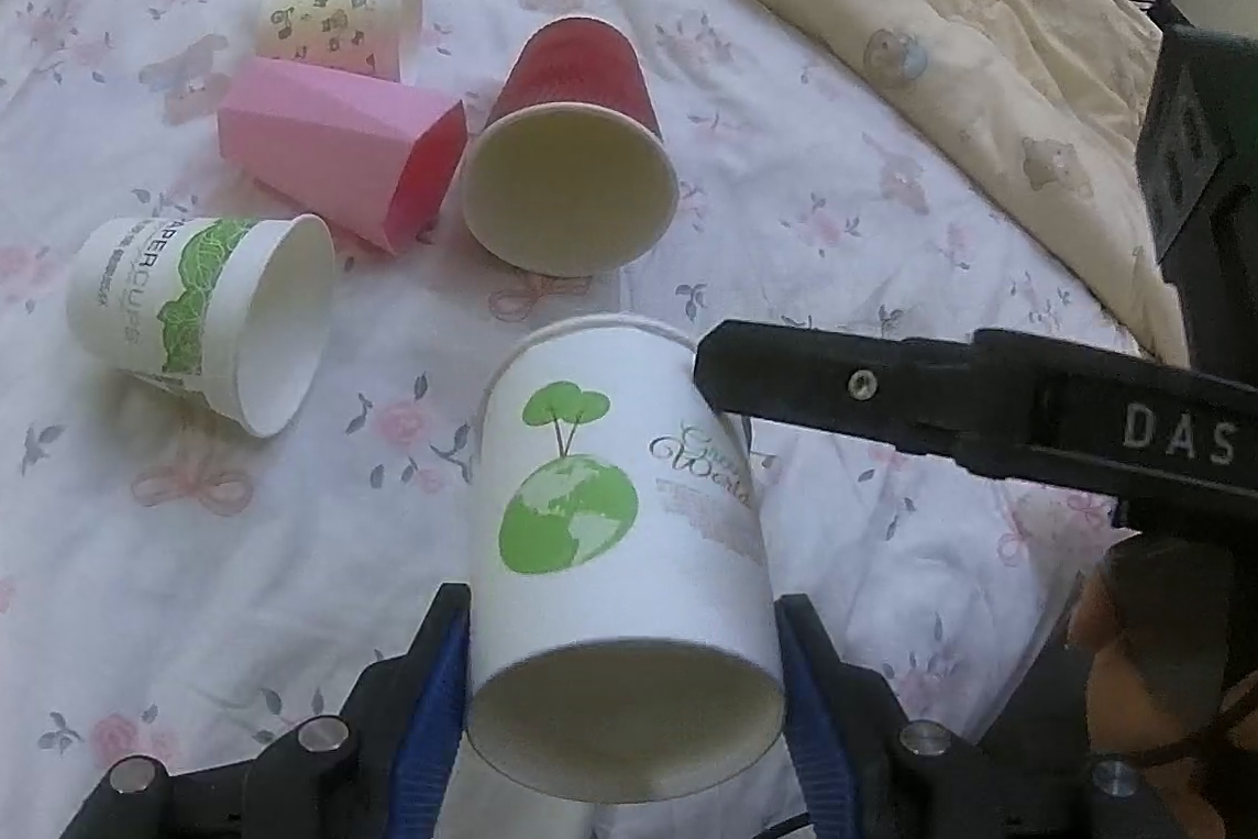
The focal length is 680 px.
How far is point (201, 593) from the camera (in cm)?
18.8
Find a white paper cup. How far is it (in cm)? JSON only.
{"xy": [627, 664], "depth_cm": 9.5}
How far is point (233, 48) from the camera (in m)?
0.27
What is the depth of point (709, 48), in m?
0.39
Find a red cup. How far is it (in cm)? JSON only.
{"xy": [565, 184], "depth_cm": 25.1}
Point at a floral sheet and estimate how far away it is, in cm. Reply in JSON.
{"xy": [65, 571], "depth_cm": 16.7}
